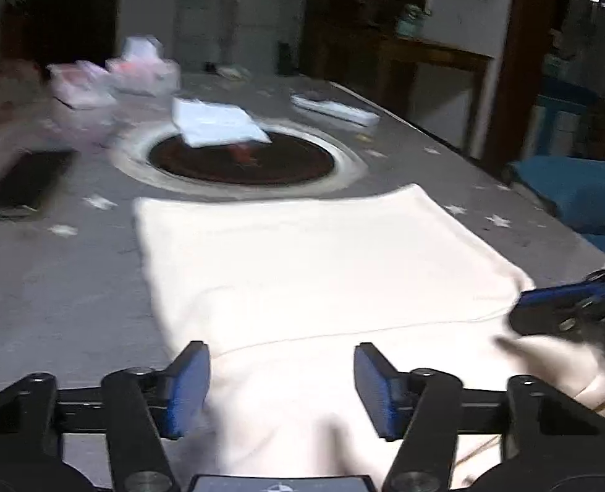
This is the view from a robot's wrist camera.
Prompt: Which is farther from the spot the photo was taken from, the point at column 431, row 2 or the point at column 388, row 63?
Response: point at column 431, row 2

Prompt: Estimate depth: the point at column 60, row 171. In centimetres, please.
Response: 43

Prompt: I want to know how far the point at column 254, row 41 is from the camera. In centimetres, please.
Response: 432

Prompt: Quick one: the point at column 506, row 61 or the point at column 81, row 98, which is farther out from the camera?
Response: point at column 506, row 61

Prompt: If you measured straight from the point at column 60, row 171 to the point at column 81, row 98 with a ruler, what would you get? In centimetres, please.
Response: 34

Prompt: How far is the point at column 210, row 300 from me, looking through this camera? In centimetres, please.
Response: 28

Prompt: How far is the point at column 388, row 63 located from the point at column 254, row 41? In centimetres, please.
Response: 261

